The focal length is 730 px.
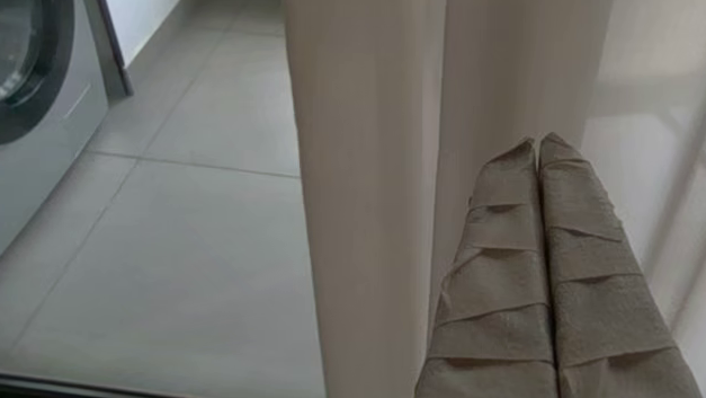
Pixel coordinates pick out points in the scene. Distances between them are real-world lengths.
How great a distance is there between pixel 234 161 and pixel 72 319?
483 mm

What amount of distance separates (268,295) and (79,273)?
38.0 centimetres

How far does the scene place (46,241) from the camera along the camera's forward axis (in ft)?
5.270

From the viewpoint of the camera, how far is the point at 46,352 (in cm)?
142.5

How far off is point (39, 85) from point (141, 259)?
0.388 m

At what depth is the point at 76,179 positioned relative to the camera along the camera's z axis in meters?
1.728

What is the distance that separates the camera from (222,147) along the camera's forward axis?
1.779m

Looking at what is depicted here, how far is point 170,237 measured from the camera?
1.593m

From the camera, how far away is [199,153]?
1.764 m

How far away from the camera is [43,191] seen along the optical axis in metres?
1.628

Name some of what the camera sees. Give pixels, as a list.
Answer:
- curtains [384,70]

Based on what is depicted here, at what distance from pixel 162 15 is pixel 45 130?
0.561 metres

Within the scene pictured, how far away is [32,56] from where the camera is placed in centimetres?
151.4

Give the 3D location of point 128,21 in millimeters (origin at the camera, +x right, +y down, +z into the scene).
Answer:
(-523, -420, 1863)

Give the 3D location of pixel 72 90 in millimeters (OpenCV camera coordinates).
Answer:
(-578, -225, 1659)
